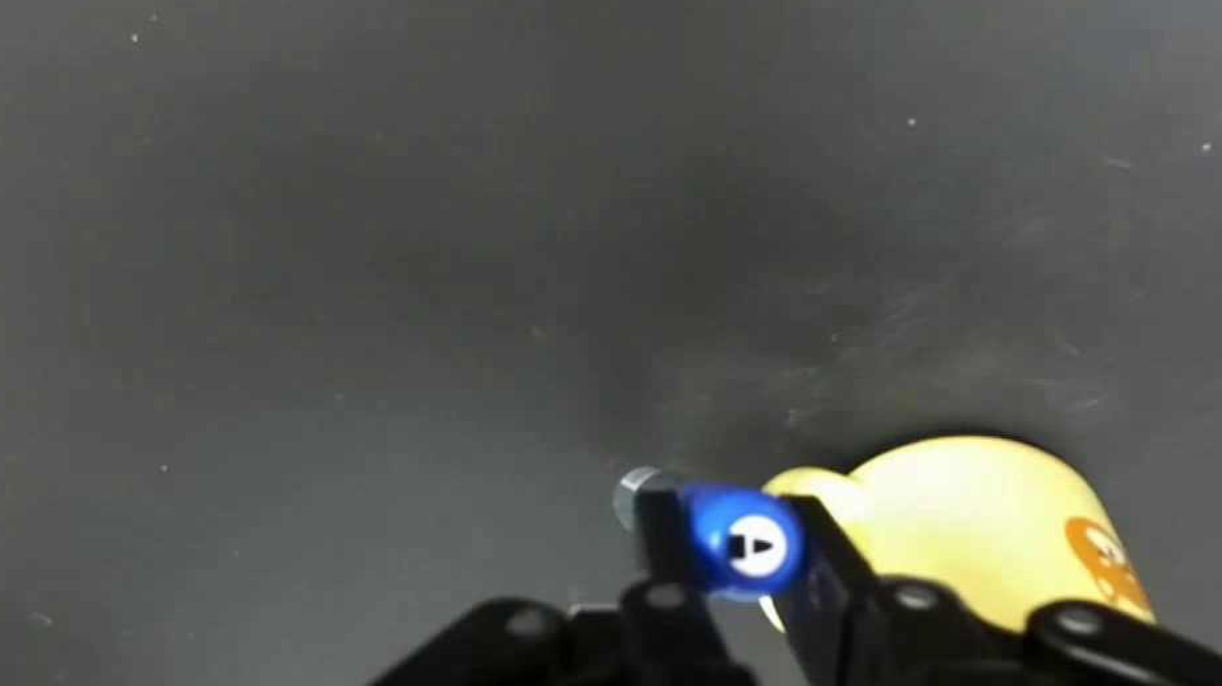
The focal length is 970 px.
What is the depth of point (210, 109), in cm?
24.2
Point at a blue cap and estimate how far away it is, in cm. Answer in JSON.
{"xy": [748, 537], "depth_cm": 15.4}
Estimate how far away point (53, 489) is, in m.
0.35
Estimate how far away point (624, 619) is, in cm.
12.4
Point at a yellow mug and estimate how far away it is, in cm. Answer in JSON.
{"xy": [965, 510], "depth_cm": 25.8}
